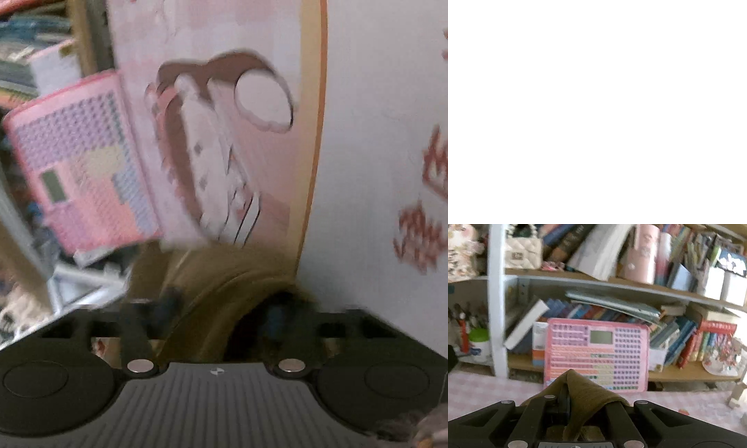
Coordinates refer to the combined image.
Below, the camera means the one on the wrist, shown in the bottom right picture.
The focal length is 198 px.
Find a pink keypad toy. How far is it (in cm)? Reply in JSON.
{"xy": [597, 356], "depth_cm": 56.4}
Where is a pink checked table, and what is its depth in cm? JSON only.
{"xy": [475, 390], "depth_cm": 50.8}
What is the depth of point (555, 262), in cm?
51.1
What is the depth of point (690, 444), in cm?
5.3
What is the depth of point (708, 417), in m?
0.469
